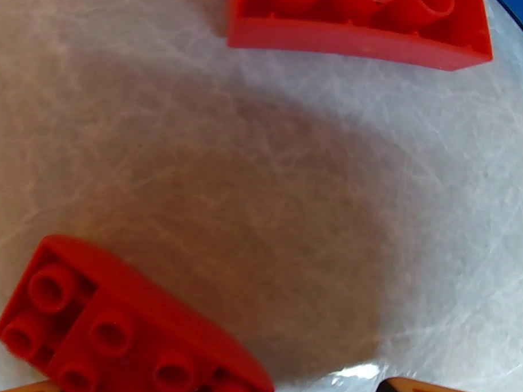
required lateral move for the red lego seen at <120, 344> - Left.
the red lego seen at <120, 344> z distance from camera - 0.07 metres.
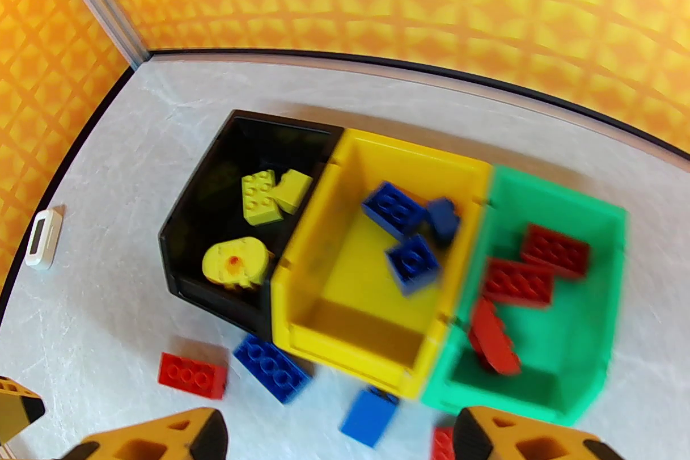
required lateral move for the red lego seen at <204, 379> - Left.
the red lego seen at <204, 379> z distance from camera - 0.31 metres.
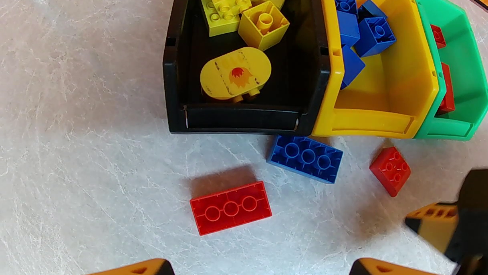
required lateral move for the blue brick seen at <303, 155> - Right.
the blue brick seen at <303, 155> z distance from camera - 0.24 metres.
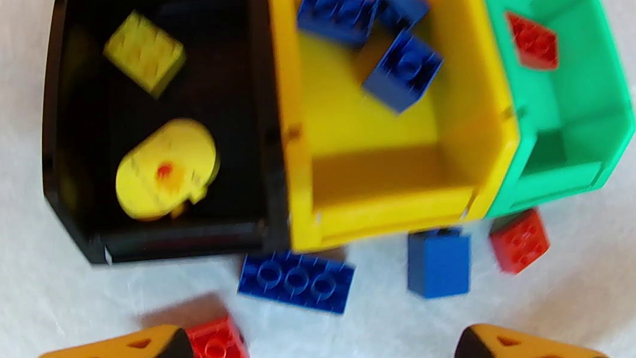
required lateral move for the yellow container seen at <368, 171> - Right.
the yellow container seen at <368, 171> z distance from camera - 0.26 metres.
